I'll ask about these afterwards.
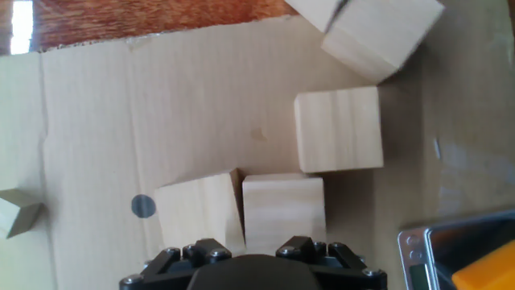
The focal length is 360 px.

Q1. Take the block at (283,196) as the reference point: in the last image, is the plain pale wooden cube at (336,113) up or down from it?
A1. up

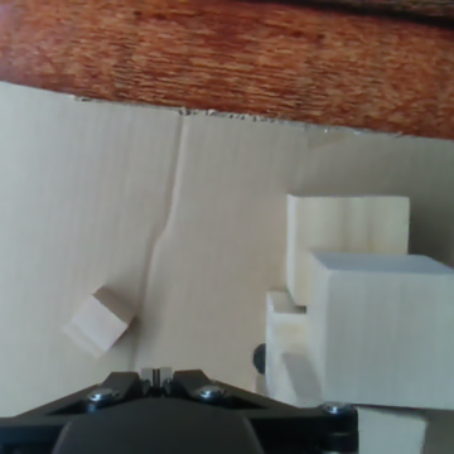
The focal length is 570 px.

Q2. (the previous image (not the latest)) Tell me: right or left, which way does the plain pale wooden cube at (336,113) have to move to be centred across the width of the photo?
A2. left

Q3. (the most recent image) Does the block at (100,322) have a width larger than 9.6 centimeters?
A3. No.

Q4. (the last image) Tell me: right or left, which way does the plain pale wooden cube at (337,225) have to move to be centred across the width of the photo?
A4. left

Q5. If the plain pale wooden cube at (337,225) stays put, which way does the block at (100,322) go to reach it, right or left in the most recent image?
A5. right

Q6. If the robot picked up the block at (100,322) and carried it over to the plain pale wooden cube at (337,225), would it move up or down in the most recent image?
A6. up

